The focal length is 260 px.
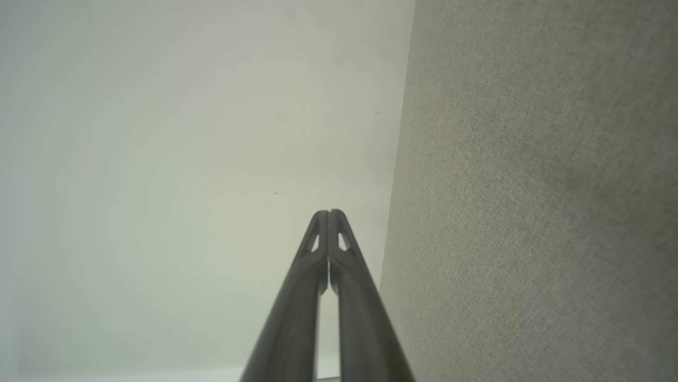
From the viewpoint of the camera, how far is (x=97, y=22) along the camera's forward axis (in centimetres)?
35.3

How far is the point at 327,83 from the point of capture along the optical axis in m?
0.421

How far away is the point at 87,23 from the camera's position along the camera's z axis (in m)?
0.352
